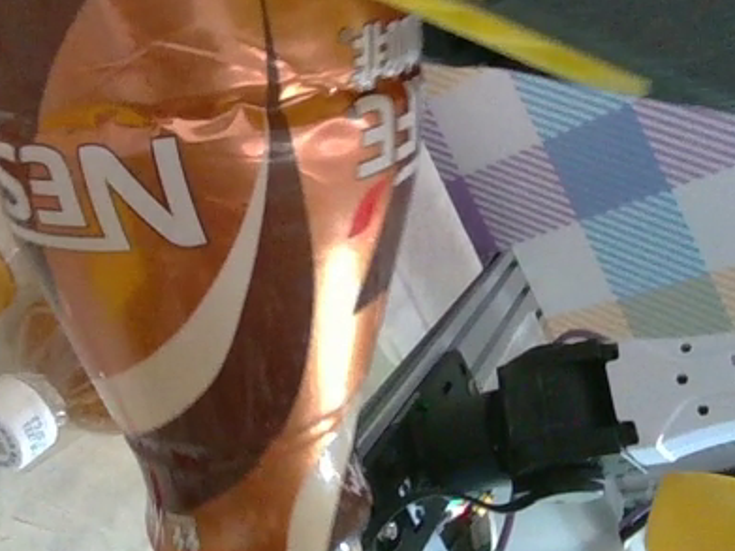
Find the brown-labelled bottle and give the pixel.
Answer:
(x=196, y=252)
